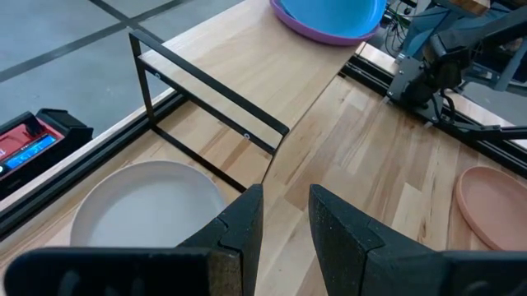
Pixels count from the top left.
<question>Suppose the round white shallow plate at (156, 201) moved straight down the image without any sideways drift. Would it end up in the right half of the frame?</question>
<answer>no</answer>
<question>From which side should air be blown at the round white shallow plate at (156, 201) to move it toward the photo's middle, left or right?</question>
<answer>left</answer>
